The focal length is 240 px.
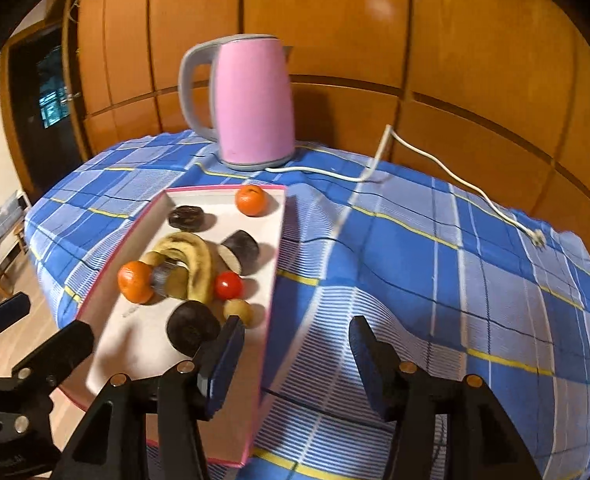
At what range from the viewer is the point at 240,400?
140 mm

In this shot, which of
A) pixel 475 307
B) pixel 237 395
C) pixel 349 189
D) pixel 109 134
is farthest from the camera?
pixel 109 134

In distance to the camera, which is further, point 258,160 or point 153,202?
point 258,160

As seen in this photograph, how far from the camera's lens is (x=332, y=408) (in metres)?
0.138

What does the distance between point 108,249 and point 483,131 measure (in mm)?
681

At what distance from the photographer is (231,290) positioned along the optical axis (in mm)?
193

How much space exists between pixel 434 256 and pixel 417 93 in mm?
339

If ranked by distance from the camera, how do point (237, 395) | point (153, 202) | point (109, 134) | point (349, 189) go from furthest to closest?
point (109, 134), point (349, 189), point (153, 202), point (237, 395)

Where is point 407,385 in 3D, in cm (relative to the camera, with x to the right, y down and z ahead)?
(3.8, 4.8, 6.3)

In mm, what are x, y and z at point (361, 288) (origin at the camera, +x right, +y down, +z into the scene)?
(54, 40, 189)

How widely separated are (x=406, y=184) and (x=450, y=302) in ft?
0.814

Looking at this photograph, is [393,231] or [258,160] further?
[258,160]

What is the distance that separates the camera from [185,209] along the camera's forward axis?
0.265 m

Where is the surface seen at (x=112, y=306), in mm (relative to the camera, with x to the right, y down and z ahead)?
(-194, 66, 192)

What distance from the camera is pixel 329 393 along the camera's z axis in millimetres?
147

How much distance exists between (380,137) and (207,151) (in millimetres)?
365

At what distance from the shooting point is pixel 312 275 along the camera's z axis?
0.749ft

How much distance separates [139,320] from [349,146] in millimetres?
504

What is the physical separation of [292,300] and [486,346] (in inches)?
8.29

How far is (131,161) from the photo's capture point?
1.709 feet

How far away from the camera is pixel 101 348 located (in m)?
0.155

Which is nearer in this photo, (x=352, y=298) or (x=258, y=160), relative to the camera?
(x=352, y=298)

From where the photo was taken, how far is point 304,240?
260mm
